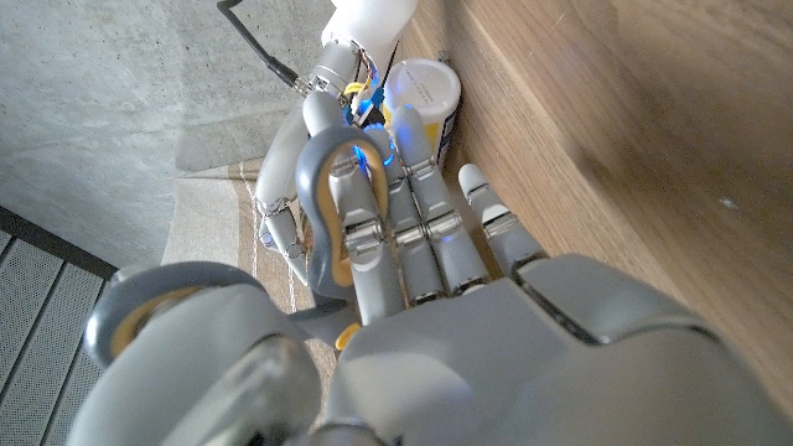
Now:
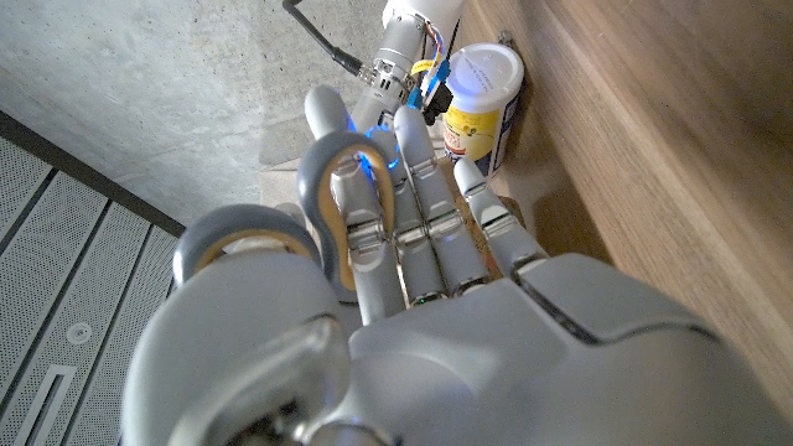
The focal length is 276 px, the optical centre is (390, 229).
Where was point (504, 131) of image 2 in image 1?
[443, 146]
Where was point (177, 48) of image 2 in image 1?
[65, 21]
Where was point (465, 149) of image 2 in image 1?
hidden
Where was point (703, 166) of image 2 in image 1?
[624, 174]
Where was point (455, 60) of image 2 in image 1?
[395, 71]
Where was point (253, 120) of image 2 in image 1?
[169, 119]
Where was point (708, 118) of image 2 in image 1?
[627, 128]
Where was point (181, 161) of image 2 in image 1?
[65, 160]
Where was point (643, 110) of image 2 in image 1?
[570, 123]
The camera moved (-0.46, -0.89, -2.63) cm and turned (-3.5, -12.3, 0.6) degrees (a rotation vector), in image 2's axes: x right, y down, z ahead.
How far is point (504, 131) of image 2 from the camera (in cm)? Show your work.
In image 1: (443, 146)
Lens distortion: small, but non-square pixels can throw off triangulation
Depth by eye ≈ 37.5 cm
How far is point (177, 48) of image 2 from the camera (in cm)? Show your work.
In image 1: (65, 21)
Lens distortion: small, but non-square pixels can throw off triangulation
Depth by eye ≈ 86.7 cm
